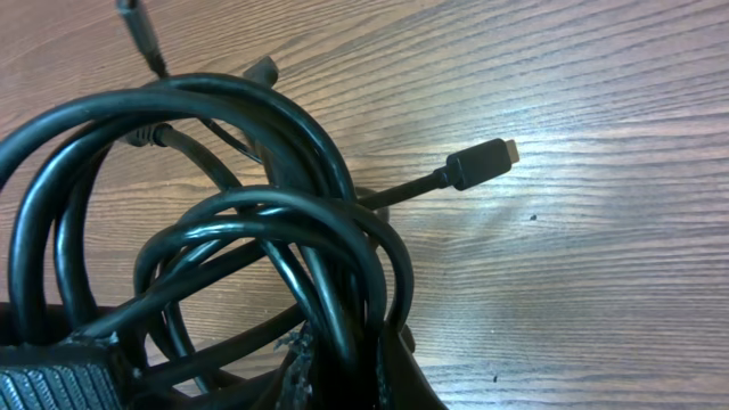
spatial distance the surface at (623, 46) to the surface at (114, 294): 0.530 m
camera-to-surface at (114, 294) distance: 0.415 m
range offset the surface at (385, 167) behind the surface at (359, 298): 0.220 m
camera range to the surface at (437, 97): 0.292 m
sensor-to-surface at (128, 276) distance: 0.408 m
